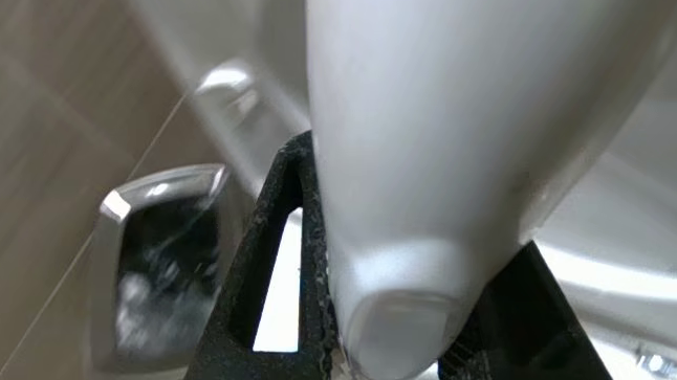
### Depth ordering question: the spot at (x=249, y=93) in front of the spot at (x=48, y=276) relative to the camera? Reply YES or NO.
YES

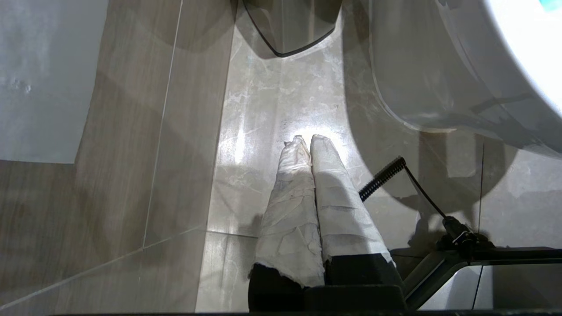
### Depth ordering question: the spot at (x=416, y=134) in front of the spot at (x=537, y=105) relative to the camera? Reply YES or NO.
NO

